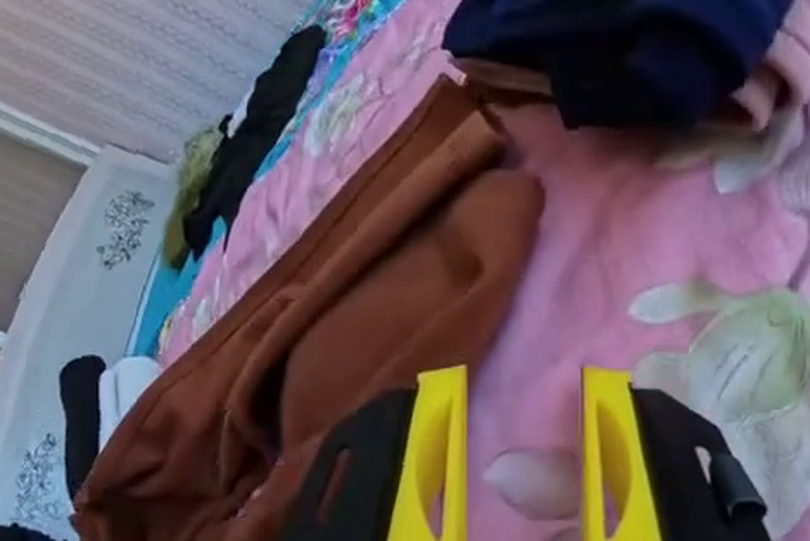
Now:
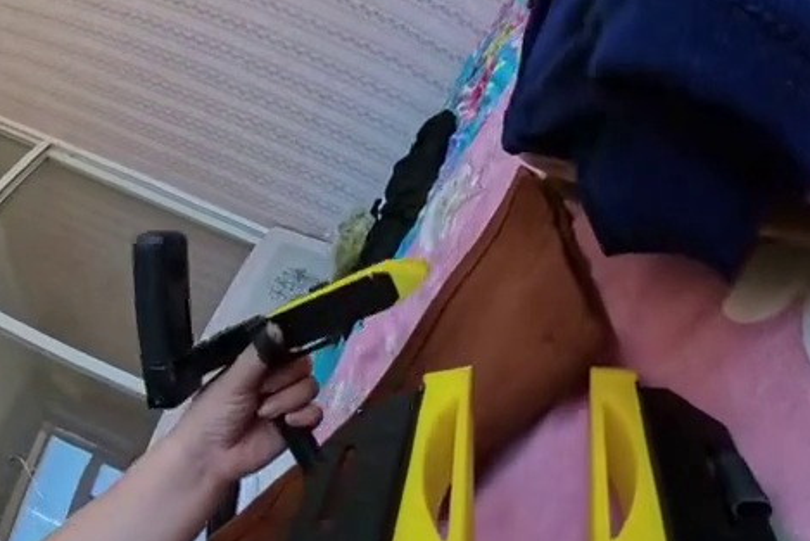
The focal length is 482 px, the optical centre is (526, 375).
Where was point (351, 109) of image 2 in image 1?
[205, 21]
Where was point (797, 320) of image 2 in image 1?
[711, 168]
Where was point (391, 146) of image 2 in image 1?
[242, 61]
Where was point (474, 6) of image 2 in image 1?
out of view
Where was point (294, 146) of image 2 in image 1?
[140, 58]
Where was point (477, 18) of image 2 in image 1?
out of view
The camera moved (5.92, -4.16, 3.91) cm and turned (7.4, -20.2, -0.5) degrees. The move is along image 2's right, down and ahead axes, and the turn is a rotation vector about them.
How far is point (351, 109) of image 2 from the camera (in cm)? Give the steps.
Match in image 1: (205, 21)
Lens distortion: too large to triangulate
Depth ≈ 150.2 cm
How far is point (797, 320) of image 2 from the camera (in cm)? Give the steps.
Match in image 1: (711, 168)
Lens distortion: too large to triangulate
Depth ≈ 9.6 cm
